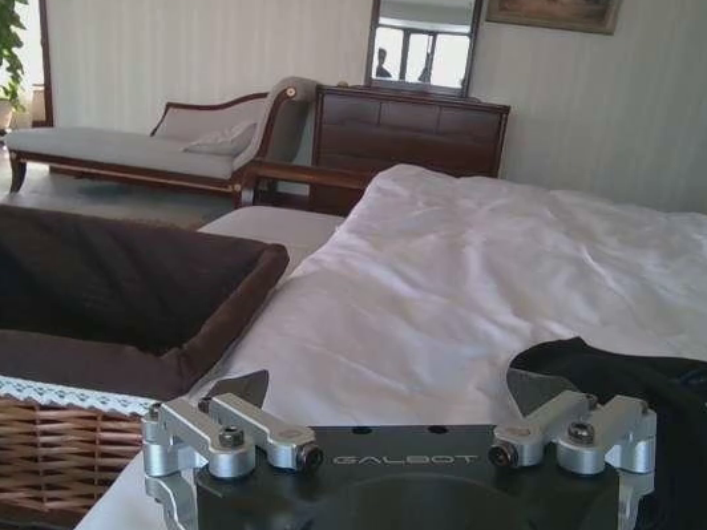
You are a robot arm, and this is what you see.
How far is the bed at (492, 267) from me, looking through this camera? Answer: 78 cm
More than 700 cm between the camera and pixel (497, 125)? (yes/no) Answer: No
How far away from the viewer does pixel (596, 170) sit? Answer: 343 cm
